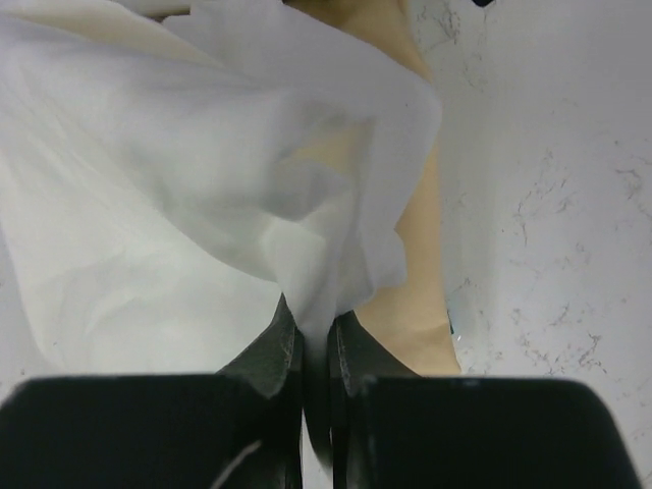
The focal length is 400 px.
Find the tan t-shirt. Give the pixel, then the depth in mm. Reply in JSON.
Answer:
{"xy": [402, 307], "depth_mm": 238}

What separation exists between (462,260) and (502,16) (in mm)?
152

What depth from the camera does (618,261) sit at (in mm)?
256

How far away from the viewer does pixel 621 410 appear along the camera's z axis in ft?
0.902

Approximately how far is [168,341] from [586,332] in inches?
11.09

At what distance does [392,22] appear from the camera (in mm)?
211

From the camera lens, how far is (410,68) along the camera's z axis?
8.34 inches

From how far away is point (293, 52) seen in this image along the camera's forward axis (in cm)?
20.7

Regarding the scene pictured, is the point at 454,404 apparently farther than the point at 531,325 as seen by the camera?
No

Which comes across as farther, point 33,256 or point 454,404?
point 33,256

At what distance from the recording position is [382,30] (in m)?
0.212

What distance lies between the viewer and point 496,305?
272 millimetres

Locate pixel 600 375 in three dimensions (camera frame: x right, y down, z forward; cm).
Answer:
(19.1, 9.0, 27.2)

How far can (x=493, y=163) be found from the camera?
25.4cm

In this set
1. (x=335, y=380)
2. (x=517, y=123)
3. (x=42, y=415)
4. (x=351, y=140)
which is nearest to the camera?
(x=42, y=415)

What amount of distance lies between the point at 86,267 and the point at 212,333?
10.8 cm

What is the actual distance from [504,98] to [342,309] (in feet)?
0.637

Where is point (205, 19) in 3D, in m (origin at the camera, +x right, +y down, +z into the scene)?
(-0.063, -0.121, 0.211)
